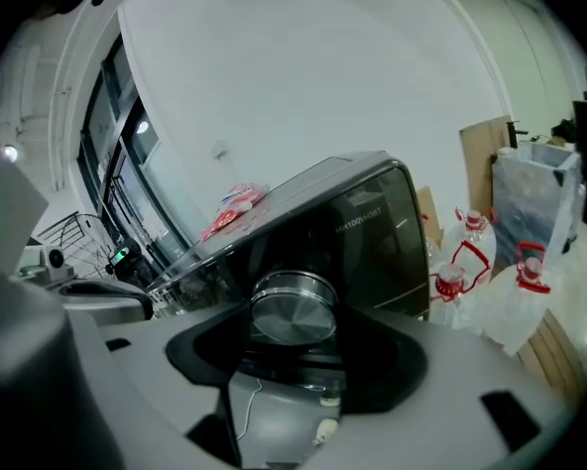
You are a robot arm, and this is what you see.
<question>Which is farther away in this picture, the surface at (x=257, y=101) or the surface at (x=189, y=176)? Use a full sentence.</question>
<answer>Of the surface at (x=257, y=101) and the surface at (x=189, y=176), the one with the larger depth is the surface at (x=189, y=176).</answer>
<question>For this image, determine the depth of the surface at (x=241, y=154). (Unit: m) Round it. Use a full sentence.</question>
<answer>From the viewpoint of this photo, the surface at (x=241, y=154) is 0.77 m away.</answer>
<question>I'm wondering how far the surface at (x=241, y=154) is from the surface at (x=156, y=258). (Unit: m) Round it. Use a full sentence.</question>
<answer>The straight-line distance between the surface at (x=156, y=258) and the surface at (x=241, y=154) is 2.25 m.</answer>
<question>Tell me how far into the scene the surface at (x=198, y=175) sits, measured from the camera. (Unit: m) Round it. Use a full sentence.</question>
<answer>Along the camera's viewing axis, the surface at (x=198, y=175) is 0.87 m out.</answer>
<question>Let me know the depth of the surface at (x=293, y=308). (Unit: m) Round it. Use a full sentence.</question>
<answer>The surface at (x=293, y=308) sits 0.09 m from the camera.</answer>
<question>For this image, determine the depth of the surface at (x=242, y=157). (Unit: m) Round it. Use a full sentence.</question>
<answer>The distance from the camera to the surface at (x=242, y=157) is 0.77 m.</answer>
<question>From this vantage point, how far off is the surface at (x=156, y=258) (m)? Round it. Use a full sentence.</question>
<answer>Along the camera's viewing axis, the surface at (x=156, y=258) is 1.80 m out.</answer>
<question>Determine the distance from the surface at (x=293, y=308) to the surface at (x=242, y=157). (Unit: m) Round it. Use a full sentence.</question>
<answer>The vector from the surface at (x=293, y=308) to the surface at (x=242, y=157) has a length of 0.90 m.</answer>
